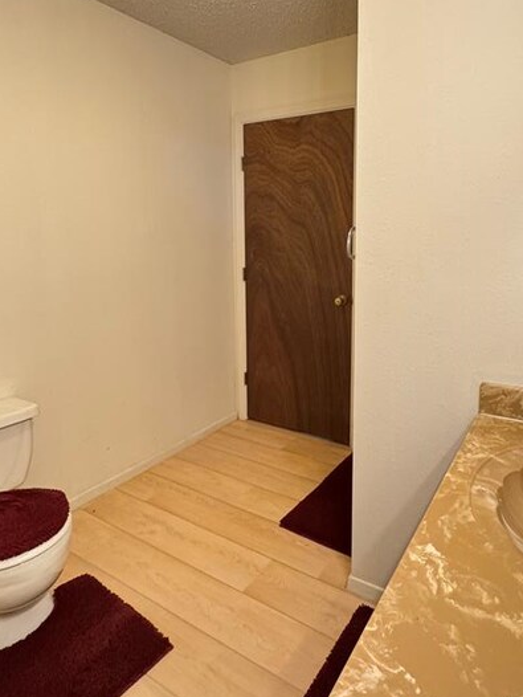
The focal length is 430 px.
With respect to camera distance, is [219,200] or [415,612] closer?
[415,612]

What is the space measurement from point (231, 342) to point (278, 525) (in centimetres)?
138

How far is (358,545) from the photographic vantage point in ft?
5.68

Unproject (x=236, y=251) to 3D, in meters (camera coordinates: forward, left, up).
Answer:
(3.03, 0.16, 0.74)

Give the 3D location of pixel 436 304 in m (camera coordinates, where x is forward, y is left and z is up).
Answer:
(1.31, -0.57, 0.15)

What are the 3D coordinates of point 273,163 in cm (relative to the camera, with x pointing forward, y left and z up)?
(268, -9, 125)

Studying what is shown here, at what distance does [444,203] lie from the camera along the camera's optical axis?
121 cm

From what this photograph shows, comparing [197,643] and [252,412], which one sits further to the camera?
[252,412]

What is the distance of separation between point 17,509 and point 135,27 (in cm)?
230

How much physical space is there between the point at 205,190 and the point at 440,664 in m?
2.63

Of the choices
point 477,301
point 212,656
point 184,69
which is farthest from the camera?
point 184,69

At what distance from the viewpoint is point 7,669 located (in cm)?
165

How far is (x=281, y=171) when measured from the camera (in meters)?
2.66

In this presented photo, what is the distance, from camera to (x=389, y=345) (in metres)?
1.43

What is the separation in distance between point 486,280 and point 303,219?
5.39ft

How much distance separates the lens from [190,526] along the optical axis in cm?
223

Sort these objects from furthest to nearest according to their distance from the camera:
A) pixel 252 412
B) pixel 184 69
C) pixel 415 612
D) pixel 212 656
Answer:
pixel 252 412, pixel 184 69, pixel 212 656, pixel 415 612

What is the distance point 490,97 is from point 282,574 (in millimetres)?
1916

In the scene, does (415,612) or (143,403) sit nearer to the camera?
(415,612)

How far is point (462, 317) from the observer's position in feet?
4.17

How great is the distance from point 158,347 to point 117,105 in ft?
4.43

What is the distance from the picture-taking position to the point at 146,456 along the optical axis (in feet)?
8.96

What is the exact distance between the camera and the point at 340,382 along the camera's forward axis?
2.80m
